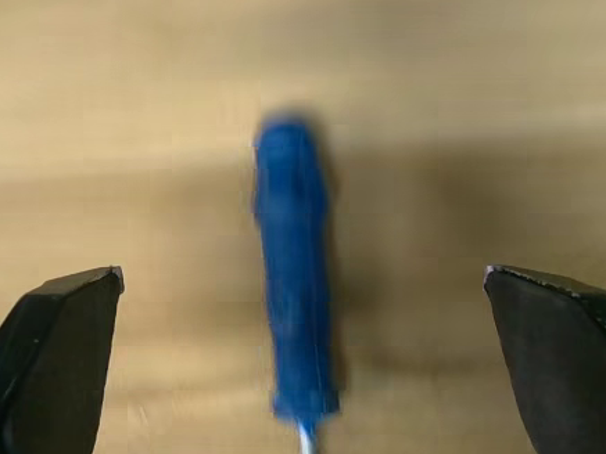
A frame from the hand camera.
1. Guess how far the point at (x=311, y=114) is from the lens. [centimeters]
18.2 cm.
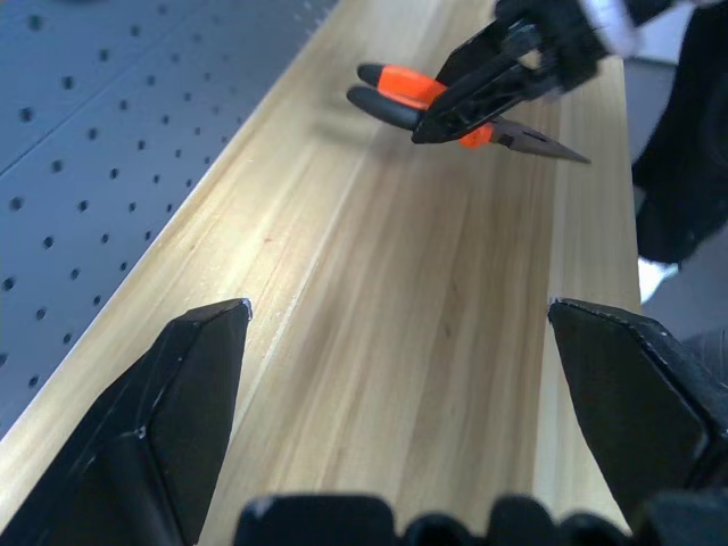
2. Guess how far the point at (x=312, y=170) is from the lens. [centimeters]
31.1 cm.
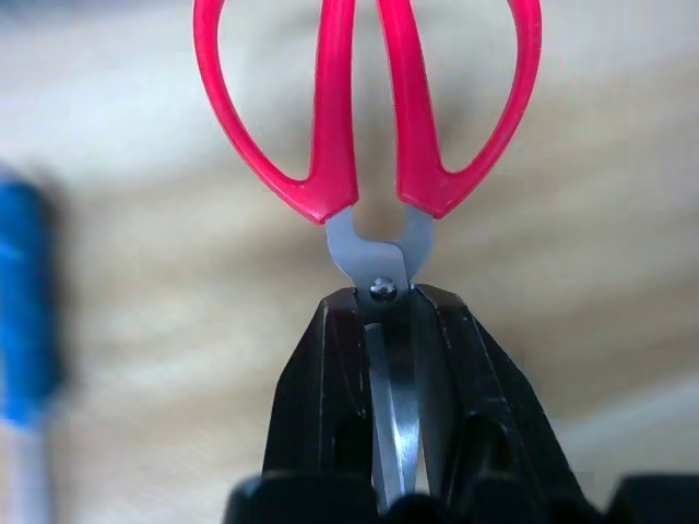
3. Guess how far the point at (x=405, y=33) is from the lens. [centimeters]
9.5 cm.
